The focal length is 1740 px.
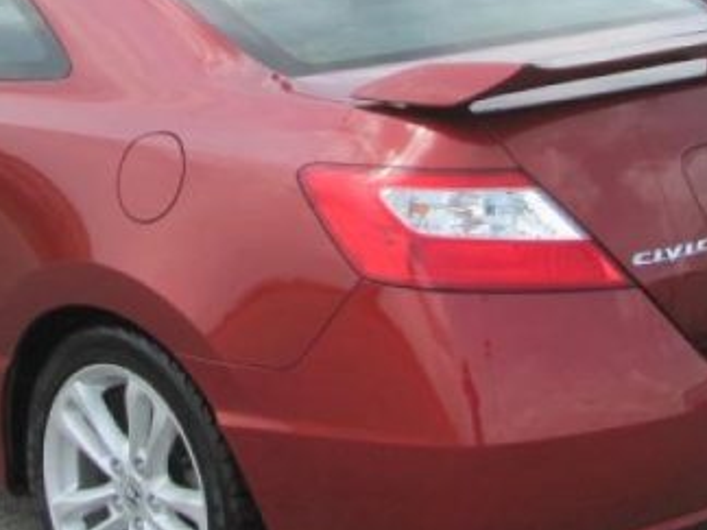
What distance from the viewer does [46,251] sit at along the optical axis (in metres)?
3.53

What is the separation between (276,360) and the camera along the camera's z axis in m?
3.13

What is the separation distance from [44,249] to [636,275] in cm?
120

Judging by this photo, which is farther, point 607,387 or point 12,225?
point 12,225

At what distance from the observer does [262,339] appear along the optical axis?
314 centimetres

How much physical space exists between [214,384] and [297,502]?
264mm

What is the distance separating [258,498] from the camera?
323cm

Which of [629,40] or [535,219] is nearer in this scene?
[535,219]

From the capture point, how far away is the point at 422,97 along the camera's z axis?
3039mm

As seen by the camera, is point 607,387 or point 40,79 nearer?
point 607,387

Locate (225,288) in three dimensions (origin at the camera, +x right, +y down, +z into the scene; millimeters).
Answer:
(-234, 44, 3185)

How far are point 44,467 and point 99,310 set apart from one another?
429 mm

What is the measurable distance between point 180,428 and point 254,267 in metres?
0.41

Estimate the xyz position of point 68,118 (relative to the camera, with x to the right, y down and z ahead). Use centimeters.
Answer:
(-59, -30, 358)

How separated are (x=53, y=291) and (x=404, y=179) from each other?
86 cm

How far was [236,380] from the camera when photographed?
10.5 ft

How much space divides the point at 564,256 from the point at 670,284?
0.24 m

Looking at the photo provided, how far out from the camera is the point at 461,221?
3.03 m

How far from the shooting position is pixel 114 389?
140 inches

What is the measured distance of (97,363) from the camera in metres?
3.51

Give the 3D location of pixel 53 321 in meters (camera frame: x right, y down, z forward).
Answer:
(-0.63, 0.12, 3.62)
